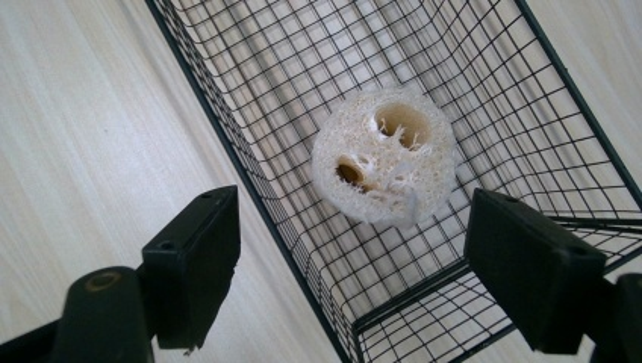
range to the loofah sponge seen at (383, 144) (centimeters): 13.9
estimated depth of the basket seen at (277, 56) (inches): 8.6
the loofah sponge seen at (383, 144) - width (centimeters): 5.8
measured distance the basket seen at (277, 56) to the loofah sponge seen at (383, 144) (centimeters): 11.7
